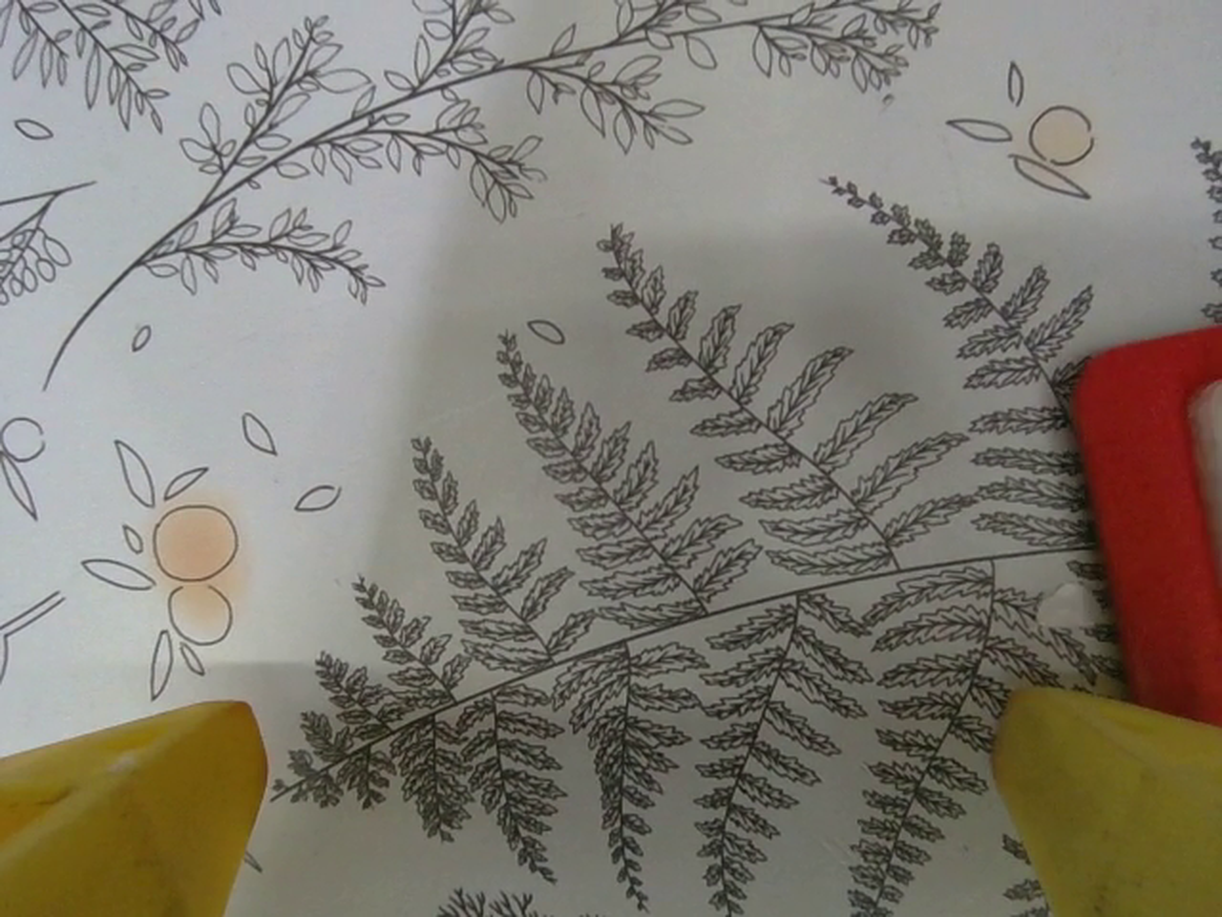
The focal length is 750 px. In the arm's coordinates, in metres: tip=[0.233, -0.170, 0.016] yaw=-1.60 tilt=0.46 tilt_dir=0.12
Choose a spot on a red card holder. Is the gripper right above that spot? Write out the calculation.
Red card holder: pixel (1135, 396)
Spot straight below the gripper: (634, 719)
Gap right in the image ~ 0.059 m
Gap up in the image ~ 0.041 m
Image right, in the arm's axes = (cos(yaw), sin(yaw)) = (cos(-1.60), sin(-1.60)) = (-0.029, -1.000)
Image up, in the arm's axes = (-sin(yaw), cos(yaw)) = (1.000, -0.029)
Move = gap right * image right + gap up * image up = 0.059 * (-0.029, -1.000) + 0.041 * (1.000, -0.029) = (0.039, -0.060) m
Target = tip + move = (0.233, -0.170) + (0.039, -0.060) = (0.272, -0.230) m
Length of the move = sqrt(0.039**2 + (-0.060)**2) = 0.072 m
Lined up (within 0.02 m)? 0.072 >= 0.02, so no
